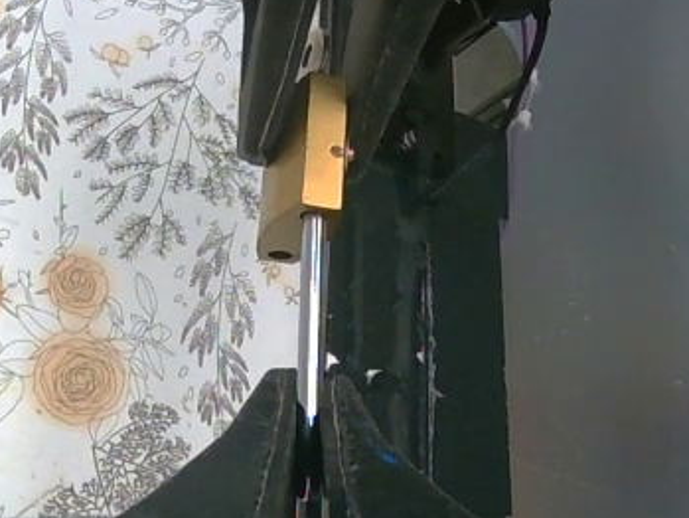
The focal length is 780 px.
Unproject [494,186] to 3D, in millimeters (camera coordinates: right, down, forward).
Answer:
(94, -45, 492)

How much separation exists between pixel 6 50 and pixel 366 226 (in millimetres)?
200

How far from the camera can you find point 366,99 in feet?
0.452

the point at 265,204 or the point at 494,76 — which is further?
the point at 494,76

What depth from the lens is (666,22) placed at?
0.667 metres

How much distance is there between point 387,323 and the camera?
0.420 metres

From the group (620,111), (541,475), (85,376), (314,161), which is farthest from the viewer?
(620,111)

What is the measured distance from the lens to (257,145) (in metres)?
0.143

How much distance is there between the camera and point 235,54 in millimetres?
419

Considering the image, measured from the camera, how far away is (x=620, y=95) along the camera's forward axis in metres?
0.599

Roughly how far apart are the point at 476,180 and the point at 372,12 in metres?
0.365

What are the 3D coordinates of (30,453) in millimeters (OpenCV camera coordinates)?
(-127, 78, 304)

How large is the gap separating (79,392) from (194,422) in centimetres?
5.3

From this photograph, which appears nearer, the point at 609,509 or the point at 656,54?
the point at 609,509

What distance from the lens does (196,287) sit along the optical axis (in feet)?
1.196

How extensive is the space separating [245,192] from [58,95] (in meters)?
0.100

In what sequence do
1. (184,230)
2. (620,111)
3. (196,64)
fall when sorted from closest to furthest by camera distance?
(184,230), (196,64), (620,111)

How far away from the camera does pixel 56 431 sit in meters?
0.311

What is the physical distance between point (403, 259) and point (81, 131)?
7.26 inches

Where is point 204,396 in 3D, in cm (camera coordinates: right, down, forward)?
(-6.4, 6.3, 35.0)

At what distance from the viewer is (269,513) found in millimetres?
85

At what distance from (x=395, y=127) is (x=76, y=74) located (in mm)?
179
